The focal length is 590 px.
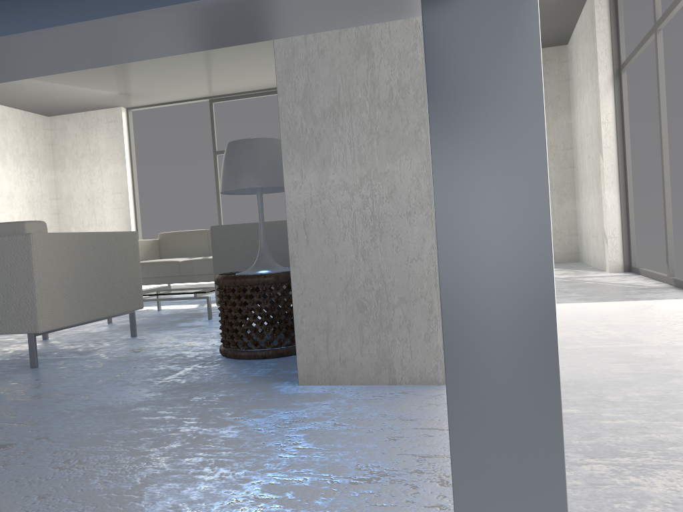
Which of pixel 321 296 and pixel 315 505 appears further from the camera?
pixel 321 296

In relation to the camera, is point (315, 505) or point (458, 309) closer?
point (458, 309)

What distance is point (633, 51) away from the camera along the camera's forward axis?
15.0 ft

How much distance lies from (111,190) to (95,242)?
19.1 ft

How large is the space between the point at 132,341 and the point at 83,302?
17.2 inches

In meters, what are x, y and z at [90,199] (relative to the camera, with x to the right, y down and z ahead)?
(-3.58, -0.80, 8.43)

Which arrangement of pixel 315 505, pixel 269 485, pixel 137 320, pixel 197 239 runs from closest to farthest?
pixel 315 505
pixel 269 485
pixel 137 320
pixel 197 239

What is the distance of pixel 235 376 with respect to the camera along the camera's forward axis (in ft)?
7.12

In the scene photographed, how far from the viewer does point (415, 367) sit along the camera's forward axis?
1.86 metres

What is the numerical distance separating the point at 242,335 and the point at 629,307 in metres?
2.07

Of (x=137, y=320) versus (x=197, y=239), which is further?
(x=197, y=239)

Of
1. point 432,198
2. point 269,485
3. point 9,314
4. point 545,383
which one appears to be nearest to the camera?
point 545,383

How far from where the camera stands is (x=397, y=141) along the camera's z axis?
184 centimetres

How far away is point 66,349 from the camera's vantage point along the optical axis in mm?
3057

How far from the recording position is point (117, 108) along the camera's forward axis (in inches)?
325

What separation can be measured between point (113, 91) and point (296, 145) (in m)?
6.35

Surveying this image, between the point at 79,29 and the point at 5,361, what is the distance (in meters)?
2.69

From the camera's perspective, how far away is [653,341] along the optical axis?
2.27m

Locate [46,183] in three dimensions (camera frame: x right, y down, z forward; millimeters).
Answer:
(-4196, -1029, 8408)

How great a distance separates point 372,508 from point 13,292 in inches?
85.4

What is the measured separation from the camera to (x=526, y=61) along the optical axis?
523mm

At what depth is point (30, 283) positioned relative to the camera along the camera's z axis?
8.43ft

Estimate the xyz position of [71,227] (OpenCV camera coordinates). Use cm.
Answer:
(-389, -42, 853)
